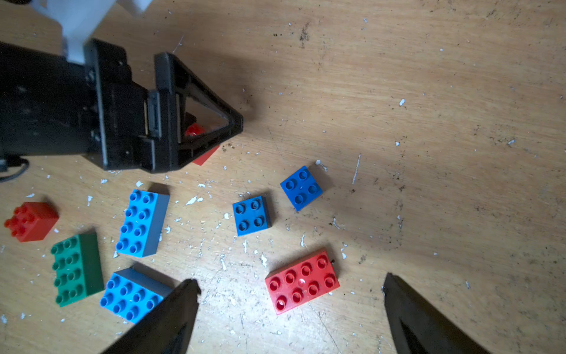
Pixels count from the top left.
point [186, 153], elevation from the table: 9.0 cm.
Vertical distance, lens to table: 21.3 cm.
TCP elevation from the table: 11.1 cm.
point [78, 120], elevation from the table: 12.5 cm.
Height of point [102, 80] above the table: 12.9 cm.
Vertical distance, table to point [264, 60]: 0.0 cm.
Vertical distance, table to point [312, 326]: 0.0 cm.
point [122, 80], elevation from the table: 12.3 cm.
